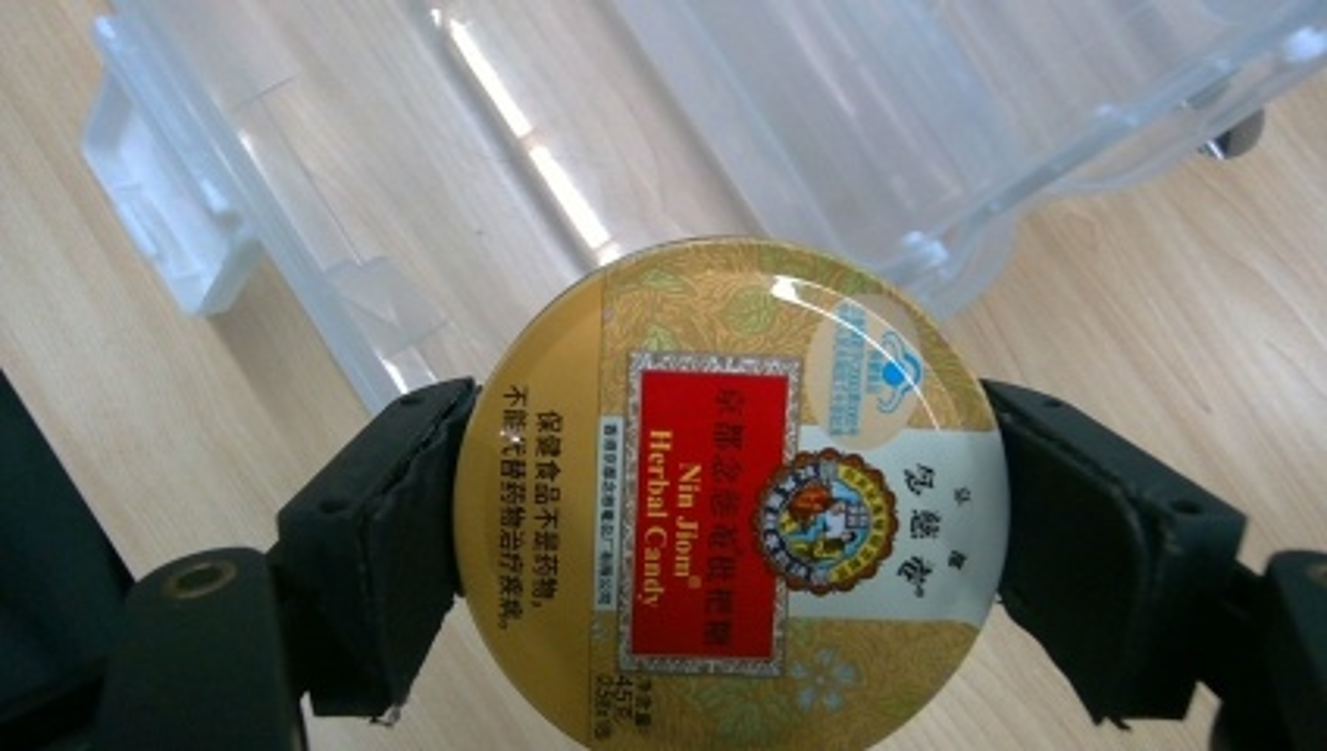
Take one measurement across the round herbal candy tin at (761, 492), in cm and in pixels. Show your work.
Physical size ≈ 6.5 cm
Edge pixels: (458, 492), (1006, 492)
Size in pixels = 1006 - 458 = 548 px
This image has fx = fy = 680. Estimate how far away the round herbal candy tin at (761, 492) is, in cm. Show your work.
Depth = focal length × physical size / size in pixels = 680 × 6.5 / 548 = 8.1 cm
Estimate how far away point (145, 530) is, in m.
0.255
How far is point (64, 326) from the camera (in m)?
0.260
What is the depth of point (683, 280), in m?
0.078
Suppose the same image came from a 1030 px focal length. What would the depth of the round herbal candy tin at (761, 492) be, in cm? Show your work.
Depth = focal length × physical size / size in pixels = 1030 × 6.5 / 548 = 12.2 cm
